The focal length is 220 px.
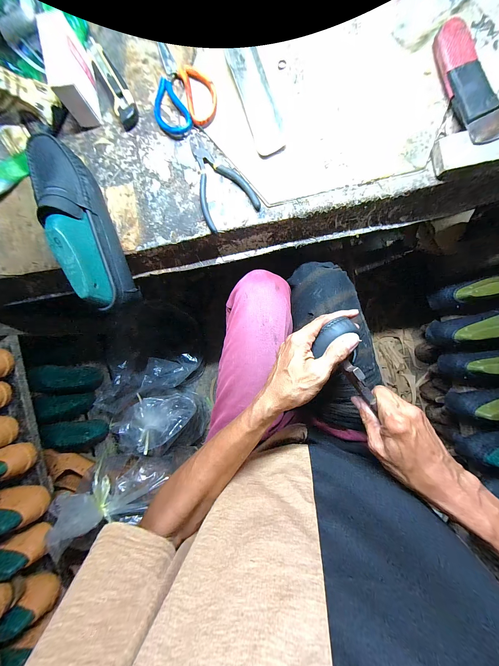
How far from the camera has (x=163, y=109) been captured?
380mm

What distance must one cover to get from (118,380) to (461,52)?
106.5 centimetres

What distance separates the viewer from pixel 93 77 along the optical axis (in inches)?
14.74

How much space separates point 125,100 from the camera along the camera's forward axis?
37.3 cm

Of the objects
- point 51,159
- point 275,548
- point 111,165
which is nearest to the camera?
point 275,548

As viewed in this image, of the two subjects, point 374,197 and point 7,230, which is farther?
point 7,230

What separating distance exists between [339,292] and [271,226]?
0.170 metres

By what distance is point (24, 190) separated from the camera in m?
0.403

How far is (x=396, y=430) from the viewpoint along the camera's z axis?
26.5 cm

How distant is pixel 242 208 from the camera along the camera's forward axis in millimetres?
376

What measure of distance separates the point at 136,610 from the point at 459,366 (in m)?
0.816

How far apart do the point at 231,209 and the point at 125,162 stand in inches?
8.13

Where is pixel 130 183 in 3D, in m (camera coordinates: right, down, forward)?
(-0.208, -0.261, 0.390)

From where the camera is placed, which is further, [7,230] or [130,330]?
[130,330]

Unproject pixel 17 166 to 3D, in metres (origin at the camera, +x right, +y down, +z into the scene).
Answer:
(-0.411, -0.294, 0.395)

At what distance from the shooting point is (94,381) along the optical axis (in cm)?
82.6

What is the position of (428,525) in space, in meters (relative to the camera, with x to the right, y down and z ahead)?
(0.194, 0.209, 0.242)

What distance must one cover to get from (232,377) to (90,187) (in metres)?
0.387

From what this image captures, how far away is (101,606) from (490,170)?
71.9 centimetres

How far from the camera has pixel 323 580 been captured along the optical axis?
7.40 inches

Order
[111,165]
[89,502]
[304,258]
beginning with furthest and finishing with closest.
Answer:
[304,258]
[89,502]
[111,165]

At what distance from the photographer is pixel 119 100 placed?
37.1 cm

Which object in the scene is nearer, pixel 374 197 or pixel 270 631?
pixel 270 631
